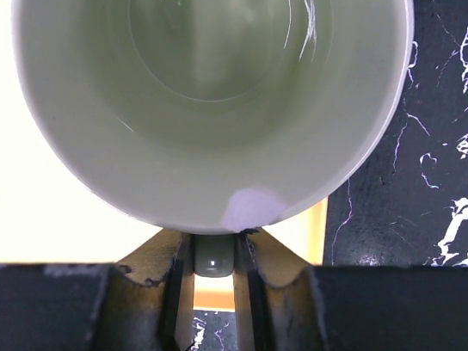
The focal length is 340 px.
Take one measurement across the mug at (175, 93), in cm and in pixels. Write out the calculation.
Physical size ≈ 9.7 cm
Opposite edges: (24, 93), (400, 93)
Size in the image = 400 - 24 = 376 px
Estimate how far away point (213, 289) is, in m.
0.23
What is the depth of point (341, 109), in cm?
10.2
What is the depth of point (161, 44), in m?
0.15
